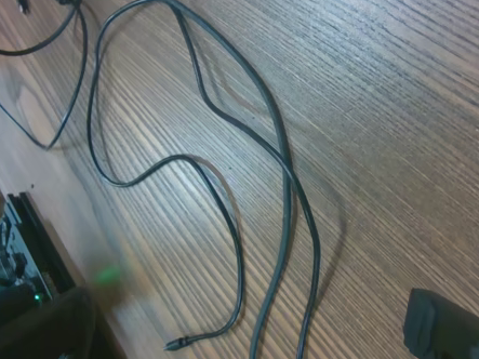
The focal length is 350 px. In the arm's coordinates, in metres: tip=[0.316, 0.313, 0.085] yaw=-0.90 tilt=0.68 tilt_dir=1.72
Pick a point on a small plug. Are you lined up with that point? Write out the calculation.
Small plug: at (177, 344)
Going straight down, the gripper lands at: (368, 231)
Offset right in the image ≈ -0.142 m
Offset up in the image ≈ -0.111 m
Image right, in the arm's axes = (cos(yaw), sin(yaw)) = (cos(-0.90), sin(-0.90)) = (0.622, -0.783)
Image up, in the arm's axes = (-sin(yaw), cos(yaw)) = (0.783, 0.622)
Move = offset right × image right + offset up × image up = -0.142 × (0.622, -0.783) + (-0.111) × (0.783, 0.622) = (-0.175, 0.042) m
Target = tip + move = (0.316, 0.313) + (-0.175, 0.042) = (0.141, 0.355) m
Distance to move = √((-0.175)² + 0.042²) = 0.180 m
Lined up (within 0.02 m)? 0.180 ≥ 0.02, so no
